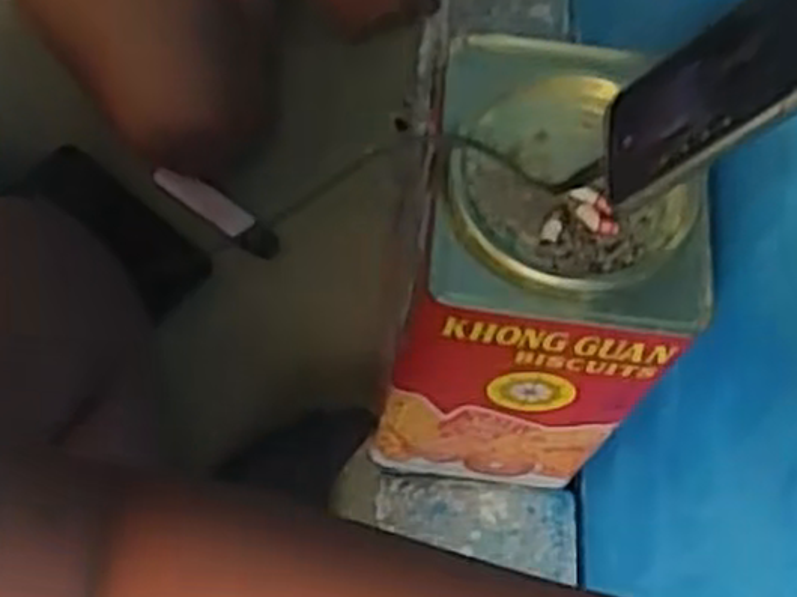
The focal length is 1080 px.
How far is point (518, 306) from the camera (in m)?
0.582
